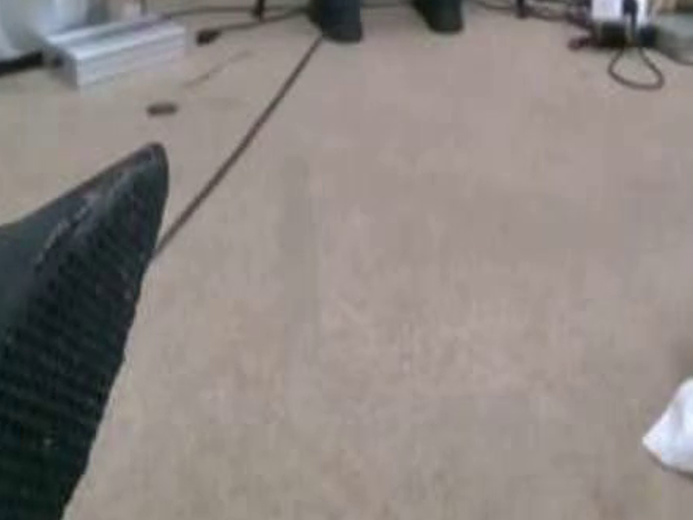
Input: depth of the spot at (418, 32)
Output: ~5.8 ft
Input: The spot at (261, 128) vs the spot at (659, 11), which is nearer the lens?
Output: the spot at (261, 128)
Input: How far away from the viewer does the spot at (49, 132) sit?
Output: ~4.3 ft
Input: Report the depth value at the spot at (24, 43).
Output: ~4.8 ft
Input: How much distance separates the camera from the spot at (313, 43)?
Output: ~5.6 ft
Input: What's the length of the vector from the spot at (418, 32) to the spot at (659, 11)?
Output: ~2.1 ft
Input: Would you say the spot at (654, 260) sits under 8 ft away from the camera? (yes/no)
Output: yes
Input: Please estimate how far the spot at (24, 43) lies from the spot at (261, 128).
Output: ~1.5 ft
